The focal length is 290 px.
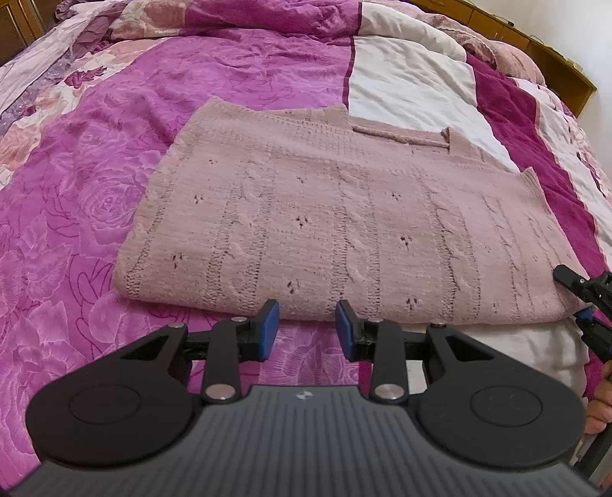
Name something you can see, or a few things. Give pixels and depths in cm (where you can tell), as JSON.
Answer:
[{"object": "dusty-pink cable-knit sweater", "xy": [325, 213]}, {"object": "magenta rose-print quilt", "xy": [77, 229], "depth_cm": 18.2}]

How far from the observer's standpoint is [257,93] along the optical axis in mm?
345

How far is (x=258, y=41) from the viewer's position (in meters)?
0.457

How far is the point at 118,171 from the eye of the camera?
0.223 m

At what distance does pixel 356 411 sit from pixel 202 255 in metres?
0.139

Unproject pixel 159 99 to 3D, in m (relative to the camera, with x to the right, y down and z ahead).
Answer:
(-0.192, -0.185, 0.307)

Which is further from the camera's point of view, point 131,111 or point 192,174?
point 131,111

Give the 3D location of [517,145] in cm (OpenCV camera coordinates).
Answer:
(38.9, -17.4, 39.9)

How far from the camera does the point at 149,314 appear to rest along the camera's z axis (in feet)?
0.526

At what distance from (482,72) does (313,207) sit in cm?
61.0

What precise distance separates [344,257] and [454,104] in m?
0.426

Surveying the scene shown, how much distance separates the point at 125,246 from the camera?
15.5 centimetres

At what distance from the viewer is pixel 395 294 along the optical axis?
0.579 feet

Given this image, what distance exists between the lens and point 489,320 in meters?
0.178

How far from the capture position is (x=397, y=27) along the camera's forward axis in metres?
0.493

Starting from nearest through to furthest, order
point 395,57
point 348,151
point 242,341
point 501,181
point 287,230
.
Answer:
point 242,341 → point 287,230 → point 348,151 → point 501,181 → point 395,57

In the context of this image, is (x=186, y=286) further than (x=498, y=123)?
No

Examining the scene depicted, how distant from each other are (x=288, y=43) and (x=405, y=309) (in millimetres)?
542
